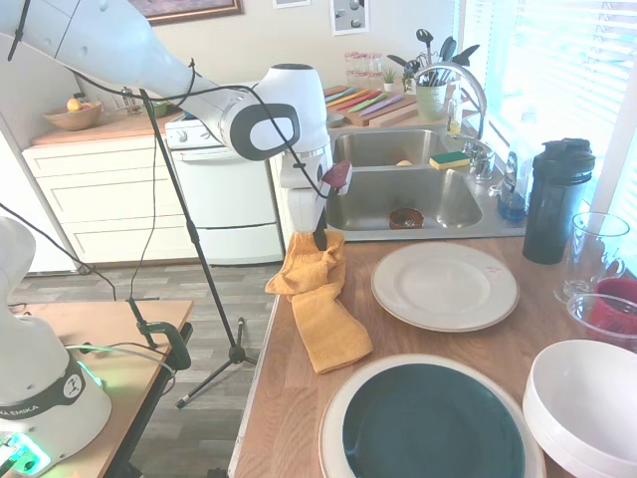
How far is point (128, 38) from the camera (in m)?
0.455
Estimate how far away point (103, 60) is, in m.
0.453
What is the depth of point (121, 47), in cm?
45.3
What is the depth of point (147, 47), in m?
0.486
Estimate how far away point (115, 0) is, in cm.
44.2
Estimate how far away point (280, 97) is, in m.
0.588
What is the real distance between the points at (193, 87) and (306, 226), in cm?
28.6
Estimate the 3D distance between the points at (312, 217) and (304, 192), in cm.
4.3
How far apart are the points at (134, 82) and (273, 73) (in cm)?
19.5
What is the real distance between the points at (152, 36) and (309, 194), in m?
0.303
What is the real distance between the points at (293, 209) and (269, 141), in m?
0.119
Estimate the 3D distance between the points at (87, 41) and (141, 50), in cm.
6.1
